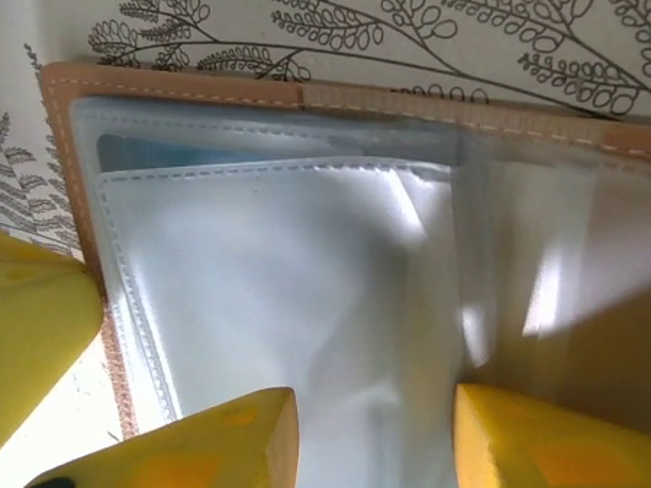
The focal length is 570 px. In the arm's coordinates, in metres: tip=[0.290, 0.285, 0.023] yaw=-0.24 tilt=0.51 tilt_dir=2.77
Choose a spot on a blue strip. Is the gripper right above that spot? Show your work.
Blue strip: at (186, 151)
Spot straight below the gripper: (395, 389)
Error right in the picture ≈ -0.038 m
Error up in the picture ≈ 0.039 m
Picture right, in the arm's axes = (cos(yaw), sin(yaw)) = (cos(-0.24), sin(-0.24)) = (0.971, -0.238)
Picture up, in the arm's axes = (-sin(yaw), cos(yaw)) = (0.238, 0.971)
Move = error right × picture right + error up × picture up = -0.038 × (0.971, -0.238) + 0.039 × (0.238, 0.971) = (-0.028, 0.047) m
Goal = tip + move = (0.290, 0.285) + (-0.028, 0.047) = (0.262, 0.332) m
Distance to move = √((-0.028)² + 0.047²) = 0.055 m
Lined up (within 0.02 m)? 0.055 ≥ 0.02, so no
